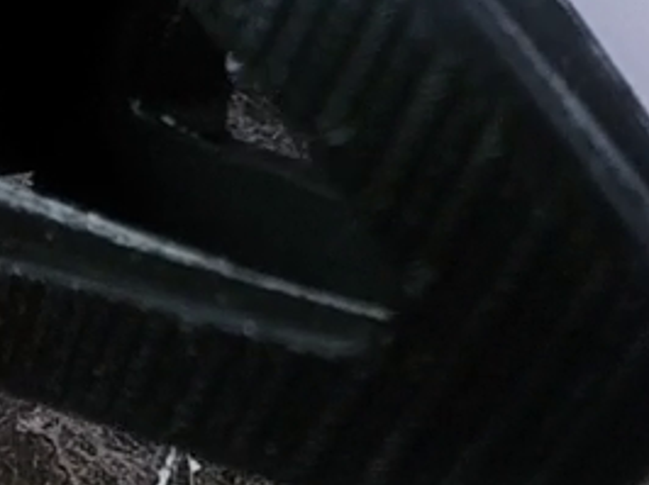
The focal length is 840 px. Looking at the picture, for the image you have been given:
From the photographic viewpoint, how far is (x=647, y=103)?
0.599 meters

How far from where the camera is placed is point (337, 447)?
43 mm

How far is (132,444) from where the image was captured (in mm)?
475

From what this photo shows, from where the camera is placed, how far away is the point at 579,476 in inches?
1.53

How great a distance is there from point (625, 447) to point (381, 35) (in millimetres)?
23

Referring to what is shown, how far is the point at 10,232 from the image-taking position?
52mm

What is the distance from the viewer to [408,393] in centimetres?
4.1

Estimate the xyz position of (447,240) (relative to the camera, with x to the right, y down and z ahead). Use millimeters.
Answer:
(6, 0, 38)

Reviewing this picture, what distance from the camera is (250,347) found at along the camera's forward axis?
1.69 inches

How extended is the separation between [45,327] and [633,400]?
33 mm

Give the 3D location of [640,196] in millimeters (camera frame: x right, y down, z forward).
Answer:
(15, -2, 38)

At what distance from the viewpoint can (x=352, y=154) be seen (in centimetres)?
3.9

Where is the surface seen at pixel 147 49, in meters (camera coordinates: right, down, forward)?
(-0.018, -0.020, 0.083)

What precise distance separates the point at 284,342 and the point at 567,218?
0.016m

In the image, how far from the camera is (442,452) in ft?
0.134
